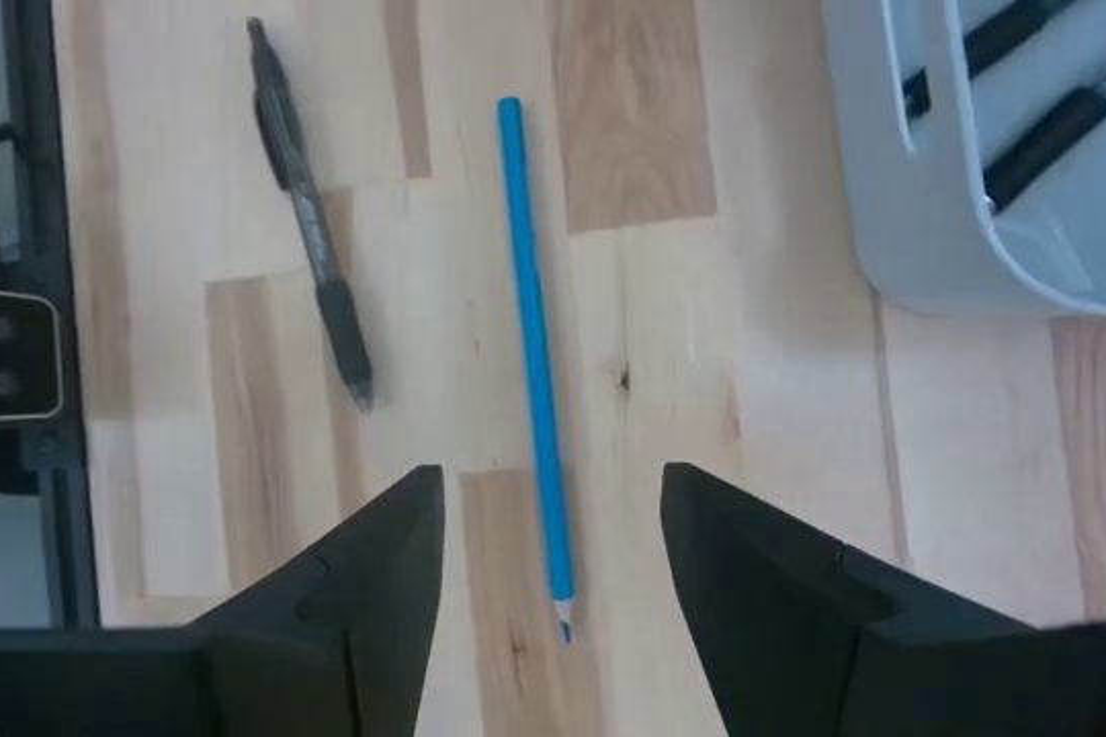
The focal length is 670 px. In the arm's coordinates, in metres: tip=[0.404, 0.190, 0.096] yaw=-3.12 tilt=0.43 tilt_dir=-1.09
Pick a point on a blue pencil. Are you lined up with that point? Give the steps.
Blue pencil: pixel (508, 109)
Spot straight below the gripper: (588, 441)
Error right in the picture ≈ -0.025 m
Error up in the picture ≈ 0.107 m
Picture right, in the arm's axes = (cos(yaw), sin(yaw)) = (cos(-3.12), sin(-3.12)) = (-1.000, -0.022)
Picture up, in the arm's axes = (-sin(yaw), cos(yaw)) = (0.022, -1.000)
Move = error right × picture right + error up × picture up = -0.025 × (-1.000, -0.022) + 0.107 × (0.022, -1.000) = (0.027, -0.106) m
Target = tip + move = (0.404, 0.190) + (0.027, -0.106) = (0.431, 0.084) m
Length of the move = √(0.027² + (-0.106)²) = 0.109 m
Lined up (within 0.02 m)? 0.109 ≥ 0.02, so no
